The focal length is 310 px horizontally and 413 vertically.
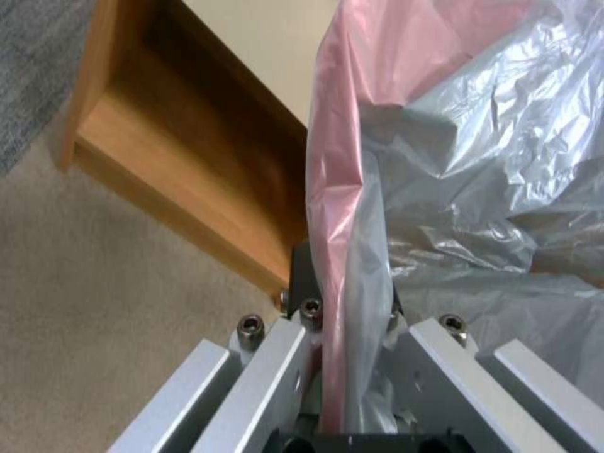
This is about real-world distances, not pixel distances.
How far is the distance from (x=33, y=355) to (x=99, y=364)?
6.5cm

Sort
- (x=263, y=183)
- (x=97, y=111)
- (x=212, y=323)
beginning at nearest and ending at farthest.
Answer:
1. (x=97, y=111)
2. (x=212, y=323)
3. (x=263, y=183)

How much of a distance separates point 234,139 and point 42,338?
1.184ft

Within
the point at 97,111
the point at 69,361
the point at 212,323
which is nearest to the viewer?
the point at 69,361

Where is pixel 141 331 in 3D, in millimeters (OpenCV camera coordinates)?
(-223, 107, 423)

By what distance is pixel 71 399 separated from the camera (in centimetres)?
35.0

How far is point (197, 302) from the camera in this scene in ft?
1.617

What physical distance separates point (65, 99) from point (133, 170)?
16.2 cm

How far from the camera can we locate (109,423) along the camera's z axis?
0.366m

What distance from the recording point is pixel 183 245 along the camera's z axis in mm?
509

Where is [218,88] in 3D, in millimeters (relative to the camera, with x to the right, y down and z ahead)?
(-164, -206, 602)

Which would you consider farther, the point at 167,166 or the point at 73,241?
the point at 167,166

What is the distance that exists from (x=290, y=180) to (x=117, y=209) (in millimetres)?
327

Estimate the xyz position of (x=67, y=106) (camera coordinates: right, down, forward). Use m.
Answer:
(-0.355, -0.138, 0.460)

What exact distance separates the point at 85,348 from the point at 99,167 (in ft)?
0.603

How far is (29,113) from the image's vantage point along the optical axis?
1.384 feet

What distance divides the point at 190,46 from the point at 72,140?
278 mm

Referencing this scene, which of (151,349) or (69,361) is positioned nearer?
(69,361)

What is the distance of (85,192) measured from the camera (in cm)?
43.3

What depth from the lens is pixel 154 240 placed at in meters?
0.479

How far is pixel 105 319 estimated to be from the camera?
399 millimetres

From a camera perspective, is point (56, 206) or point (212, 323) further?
point (212, 323)

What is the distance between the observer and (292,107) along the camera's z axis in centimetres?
33.5
